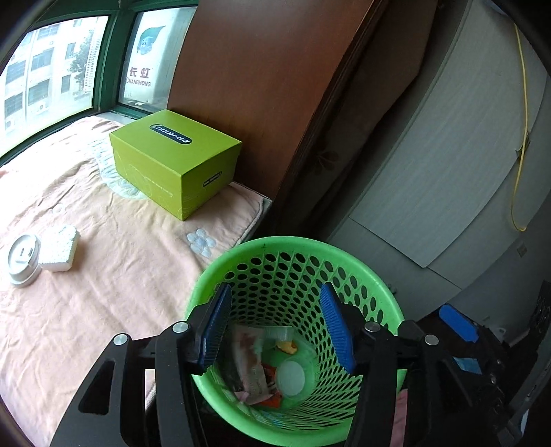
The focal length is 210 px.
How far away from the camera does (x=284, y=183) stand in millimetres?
395

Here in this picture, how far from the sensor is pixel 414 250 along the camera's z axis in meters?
0.603

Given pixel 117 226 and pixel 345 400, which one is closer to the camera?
pixel 345 400

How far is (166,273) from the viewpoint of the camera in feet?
0.766

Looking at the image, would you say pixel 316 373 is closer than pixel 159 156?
No

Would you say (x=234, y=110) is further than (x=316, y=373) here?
No

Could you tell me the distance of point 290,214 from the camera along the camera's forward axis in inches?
31.77

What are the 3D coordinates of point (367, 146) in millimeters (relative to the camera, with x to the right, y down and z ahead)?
(301, -284, 601)

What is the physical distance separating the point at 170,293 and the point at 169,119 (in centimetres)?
30.7

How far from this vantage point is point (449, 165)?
0.411m

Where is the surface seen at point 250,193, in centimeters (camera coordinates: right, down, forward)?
(-4.6, -7.6, 39.2)

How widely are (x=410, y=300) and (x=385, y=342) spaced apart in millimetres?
914

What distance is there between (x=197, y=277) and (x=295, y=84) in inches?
12.38

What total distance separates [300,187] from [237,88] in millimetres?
463

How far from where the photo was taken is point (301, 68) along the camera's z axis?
0.820 ft

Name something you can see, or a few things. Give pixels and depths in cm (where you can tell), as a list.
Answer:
- white foam block (59,248)
- brown panel (255,86): 28.7 cm
- peach blanket (86,292)
- green perforated basket (310,251): 31.2 cm
- lime-green box (172,169): 23.9 cm
- pink snack wrapper (250,364): 28.5 cm

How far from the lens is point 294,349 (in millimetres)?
392

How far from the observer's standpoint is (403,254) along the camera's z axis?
2.082 feet
